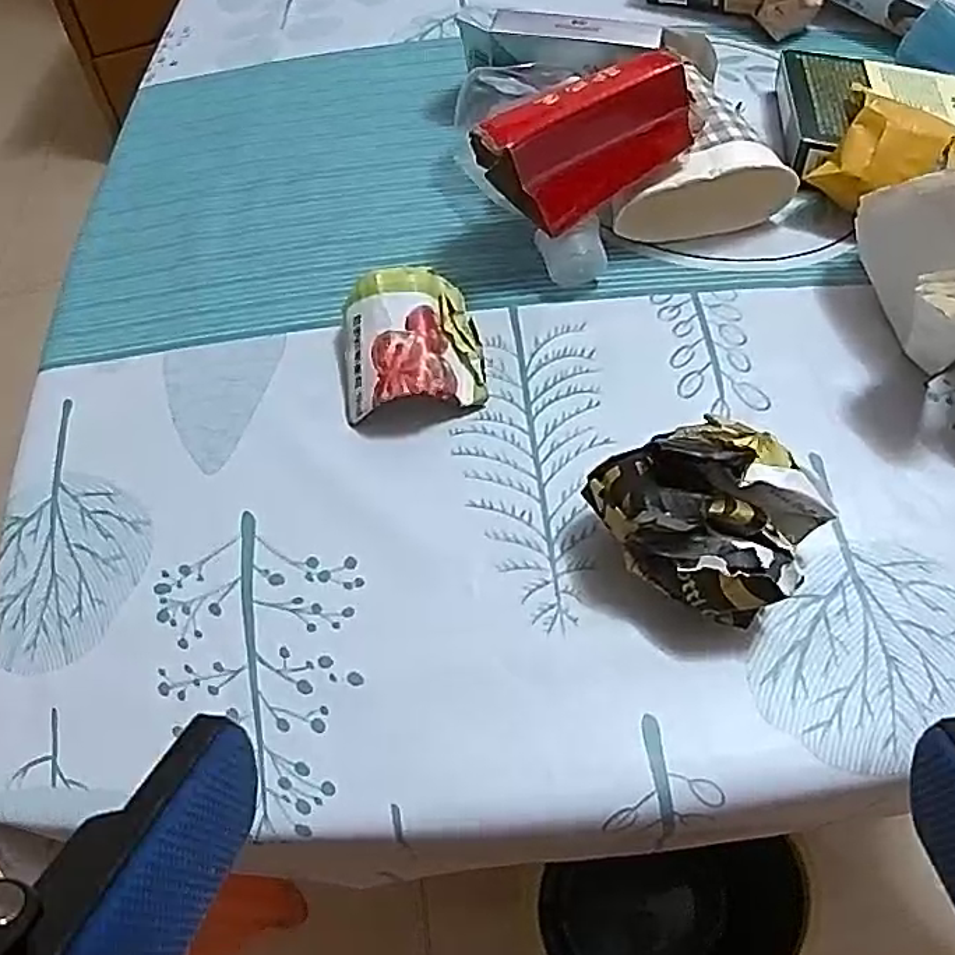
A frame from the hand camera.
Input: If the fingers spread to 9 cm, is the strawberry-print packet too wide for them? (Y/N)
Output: N
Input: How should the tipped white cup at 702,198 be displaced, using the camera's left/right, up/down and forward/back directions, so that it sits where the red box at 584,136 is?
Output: 5.3 cm left, 1.1 cm up and 4.3 cm back
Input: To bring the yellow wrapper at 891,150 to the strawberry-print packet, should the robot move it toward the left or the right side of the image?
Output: left
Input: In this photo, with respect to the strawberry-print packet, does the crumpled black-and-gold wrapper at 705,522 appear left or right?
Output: right
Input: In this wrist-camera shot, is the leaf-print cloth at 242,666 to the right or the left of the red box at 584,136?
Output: left
